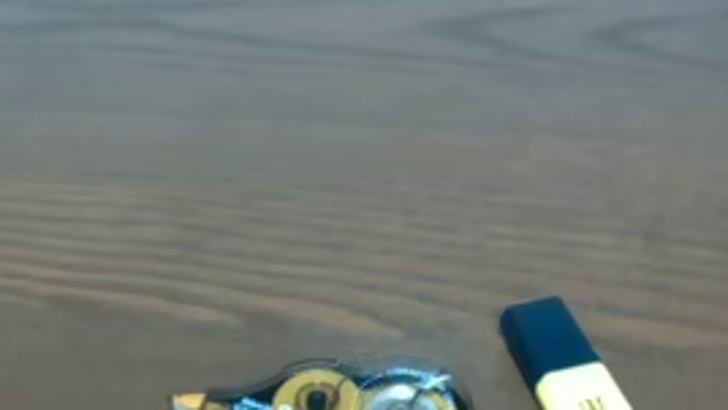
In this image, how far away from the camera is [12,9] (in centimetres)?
55.6

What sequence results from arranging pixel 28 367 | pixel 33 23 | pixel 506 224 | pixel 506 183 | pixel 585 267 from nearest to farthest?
pixel 28 367
pixel 585 267
pixel 506 224
pixel 506 183
pixel 33 23

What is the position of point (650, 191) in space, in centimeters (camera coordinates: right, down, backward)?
(12.4, -0.5, -39.0)

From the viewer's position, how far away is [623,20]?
0.525m

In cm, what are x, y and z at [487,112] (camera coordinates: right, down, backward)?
(6.0, -4.4, -44.6)

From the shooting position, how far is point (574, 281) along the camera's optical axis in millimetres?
344

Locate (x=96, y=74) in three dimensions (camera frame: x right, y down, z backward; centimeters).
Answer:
(-14.5, -6.9, -48.4)

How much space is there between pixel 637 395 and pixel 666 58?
0.813 ft

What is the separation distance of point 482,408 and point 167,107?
0.246 meters

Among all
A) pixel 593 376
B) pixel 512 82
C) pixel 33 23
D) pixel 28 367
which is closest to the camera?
pixel 593 376

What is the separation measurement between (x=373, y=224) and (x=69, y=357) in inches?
5.32

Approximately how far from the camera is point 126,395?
0.299m

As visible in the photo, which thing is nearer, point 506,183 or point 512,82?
point 506,183

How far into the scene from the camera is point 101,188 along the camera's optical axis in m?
0.399

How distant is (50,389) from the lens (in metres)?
0.301

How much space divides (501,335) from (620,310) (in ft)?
0.156

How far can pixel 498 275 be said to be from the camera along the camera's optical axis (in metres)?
0.346

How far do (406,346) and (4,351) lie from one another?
14.7 cm

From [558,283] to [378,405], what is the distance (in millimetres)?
102

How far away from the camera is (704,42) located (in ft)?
1.646

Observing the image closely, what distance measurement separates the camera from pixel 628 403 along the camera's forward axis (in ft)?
0.963

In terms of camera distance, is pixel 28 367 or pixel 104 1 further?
pixel 104 1

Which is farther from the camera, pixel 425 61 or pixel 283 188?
pixel 425 61
